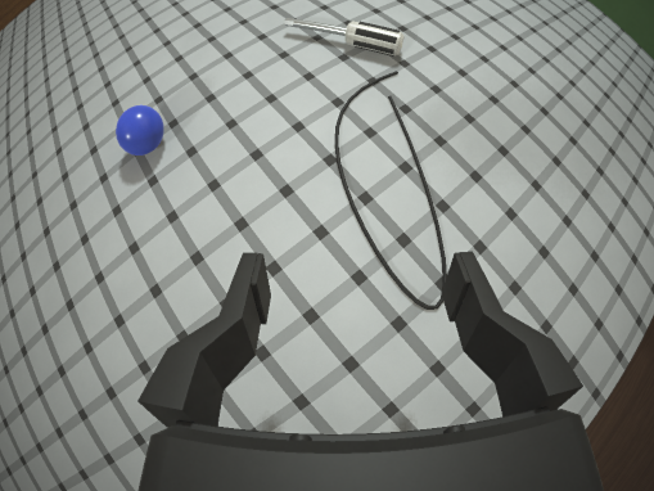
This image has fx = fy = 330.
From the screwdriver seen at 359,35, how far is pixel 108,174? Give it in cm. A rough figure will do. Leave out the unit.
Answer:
26
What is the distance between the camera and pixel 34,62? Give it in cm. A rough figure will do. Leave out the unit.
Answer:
32
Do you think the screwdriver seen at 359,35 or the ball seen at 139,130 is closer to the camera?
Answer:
ball
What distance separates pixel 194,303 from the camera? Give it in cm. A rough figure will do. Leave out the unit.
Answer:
22
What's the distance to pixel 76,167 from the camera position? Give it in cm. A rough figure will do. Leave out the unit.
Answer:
25
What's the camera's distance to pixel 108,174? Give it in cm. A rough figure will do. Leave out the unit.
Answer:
25
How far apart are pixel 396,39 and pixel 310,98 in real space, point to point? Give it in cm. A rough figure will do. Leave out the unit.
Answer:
10
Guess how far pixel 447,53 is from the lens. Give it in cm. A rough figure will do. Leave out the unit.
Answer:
28
